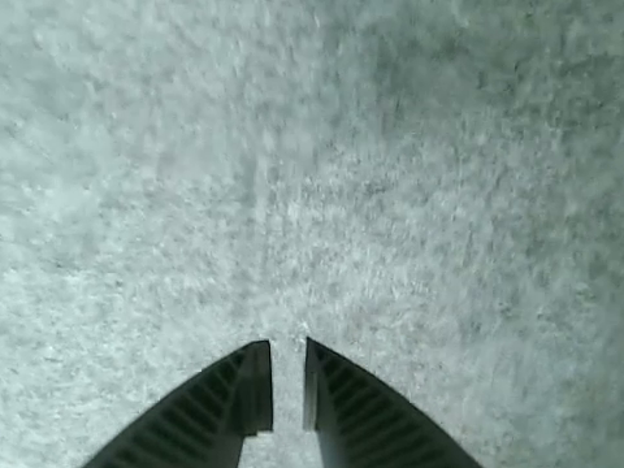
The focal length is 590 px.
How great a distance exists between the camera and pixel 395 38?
0.18 meters

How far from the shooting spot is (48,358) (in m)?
0.22

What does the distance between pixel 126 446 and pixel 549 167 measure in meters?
0.16

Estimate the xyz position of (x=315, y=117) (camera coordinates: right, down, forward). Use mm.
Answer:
(1, -38, 192)

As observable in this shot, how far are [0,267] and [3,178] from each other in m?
0.03

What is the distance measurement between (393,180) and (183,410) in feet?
0.39

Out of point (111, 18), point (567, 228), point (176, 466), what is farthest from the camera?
point (567, 228)

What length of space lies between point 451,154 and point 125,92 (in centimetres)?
10.7

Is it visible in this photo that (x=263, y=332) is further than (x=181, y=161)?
Yes

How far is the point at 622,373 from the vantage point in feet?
0.74

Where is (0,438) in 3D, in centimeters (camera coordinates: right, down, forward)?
(-12.3, 8.1, 22.8)

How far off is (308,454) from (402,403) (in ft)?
0.45

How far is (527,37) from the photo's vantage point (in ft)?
0.61

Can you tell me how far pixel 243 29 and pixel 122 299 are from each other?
0.10 metres

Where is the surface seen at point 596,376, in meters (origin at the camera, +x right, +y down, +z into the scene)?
(0.109, 0.055, 0.225)

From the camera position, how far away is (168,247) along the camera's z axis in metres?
0.20

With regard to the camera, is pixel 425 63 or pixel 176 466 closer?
pixel 176 466

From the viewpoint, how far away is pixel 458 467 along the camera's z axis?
0.09 m

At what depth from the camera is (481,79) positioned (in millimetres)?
190

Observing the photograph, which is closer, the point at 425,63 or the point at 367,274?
the point at 425,63

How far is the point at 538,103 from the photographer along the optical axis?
193mm

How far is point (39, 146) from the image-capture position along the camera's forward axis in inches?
7.58

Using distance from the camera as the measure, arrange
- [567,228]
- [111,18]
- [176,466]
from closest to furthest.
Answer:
1. [176,466]
2. [111,18]
3. [567,228]
